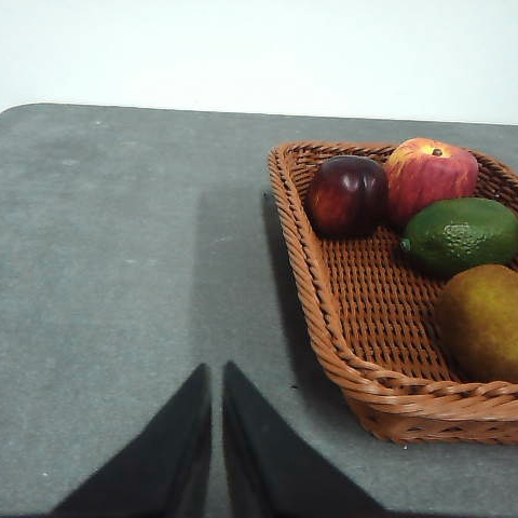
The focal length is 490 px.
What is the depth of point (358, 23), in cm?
64.6
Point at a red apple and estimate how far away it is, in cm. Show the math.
Position in the image: (426, 169)
Opposite edges: (389, 191), (470, 153)
Size in pixels = sqrt((470 - 389)**2 + (191 - 153)**2) = 89 px
Physical size ~ 6.6 cm
Distance from the camera = focal length * physical size / size in pixels = 490 * 6.6 / 89 = 36.3 cm
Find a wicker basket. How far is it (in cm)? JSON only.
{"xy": [366, 302], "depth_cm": 32.6}
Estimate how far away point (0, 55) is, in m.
0.658
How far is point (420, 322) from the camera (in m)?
0.312
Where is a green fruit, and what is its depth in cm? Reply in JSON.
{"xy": [458, 234], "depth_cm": 32.5}
